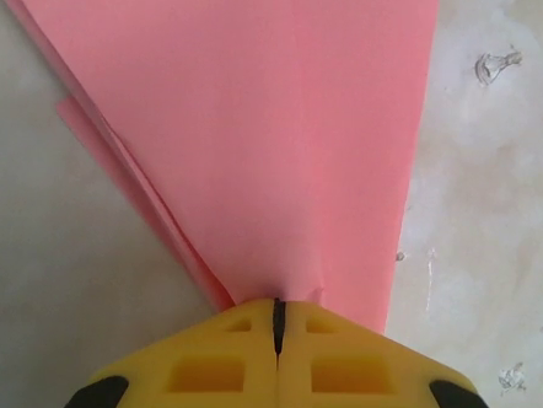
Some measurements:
Question: For this frame, decide whether the end effector is aligned with the folded paper at (259, 74) to within 3 centimeters.
Answer: No

Question: Checking: how far is the folded paper at (259, 74) from my camera right now?
Answer: Around 8.6 centimeters

